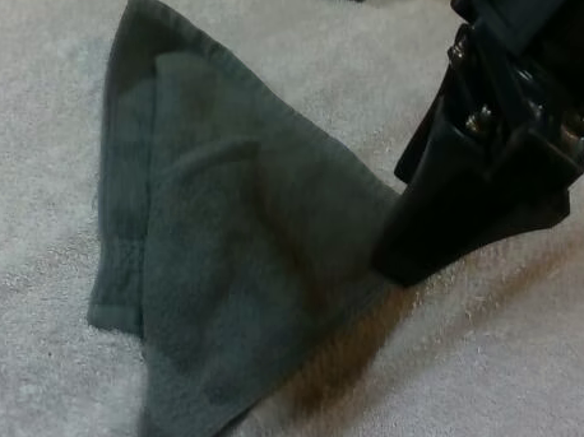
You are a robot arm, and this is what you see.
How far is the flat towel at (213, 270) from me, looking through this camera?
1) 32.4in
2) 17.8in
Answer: 2
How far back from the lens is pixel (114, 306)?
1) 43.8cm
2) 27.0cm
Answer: 1
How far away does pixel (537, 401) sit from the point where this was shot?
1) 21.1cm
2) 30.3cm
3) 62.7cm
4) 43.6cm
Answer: 4
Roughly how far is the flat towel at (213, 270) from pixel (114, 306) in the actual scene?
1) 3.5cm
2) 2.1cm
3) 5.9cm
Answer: 3
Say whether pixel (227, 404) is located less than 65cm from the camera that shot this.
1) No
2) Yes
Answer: 2
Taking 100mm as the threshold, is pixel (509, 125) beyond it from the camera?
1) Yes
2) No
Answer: 1
